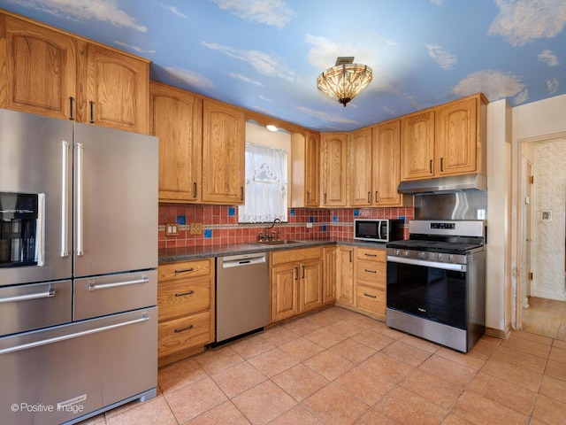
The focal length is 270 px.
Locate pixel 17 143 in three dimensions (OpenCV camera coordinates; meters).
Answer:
(-1.38, -0.36, 1.38)

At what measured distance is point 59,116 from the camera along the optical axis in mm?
1688

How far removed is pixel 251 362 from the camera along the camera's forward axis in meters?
2.25

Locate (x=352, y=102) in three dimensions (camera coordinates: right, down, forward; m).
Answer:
(0.71, -1.12, 2.71)

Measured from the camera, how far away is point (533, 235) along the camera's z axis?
394 cm

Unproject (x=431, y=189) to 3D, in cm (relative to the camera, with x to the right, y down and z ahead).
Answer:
(158, -25, 284)

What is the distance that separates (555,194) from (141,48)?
5.34m

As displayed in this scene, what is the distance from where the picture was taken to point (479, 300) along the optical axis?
104 inches

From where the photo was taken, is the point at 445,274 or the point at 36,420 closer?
the point at 36,420

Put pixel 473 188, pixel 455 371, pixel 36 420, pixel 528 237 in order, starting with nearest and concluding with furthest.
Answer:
1. pixel 36 420
2. pixel 455 371
3. pixel 473 188
4. pixel 528 237

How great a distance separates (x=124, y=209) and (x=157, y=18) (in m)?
1.17

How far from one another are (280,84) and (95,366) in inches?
97.4

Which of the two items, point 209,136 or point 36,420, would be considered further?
point 209,136

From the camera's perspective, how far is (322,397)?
5.97ft

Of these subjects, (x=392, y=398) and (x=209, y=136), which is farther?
(x=209, y=136)

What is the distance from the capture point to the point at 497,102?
2680 mm

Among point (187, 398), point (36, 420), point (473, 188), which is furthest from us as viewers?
point (473, 188)

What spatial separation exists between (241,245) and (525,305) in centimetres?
380

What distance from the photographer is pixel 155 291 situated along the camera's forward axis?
183 cm

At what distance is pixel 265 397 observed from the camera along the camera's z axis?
182 centimetres

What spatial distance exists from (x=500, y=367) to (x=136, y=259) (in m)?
2.93

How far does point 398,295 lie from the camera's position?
2.86 meters

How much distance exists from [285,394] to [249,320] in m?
0.90
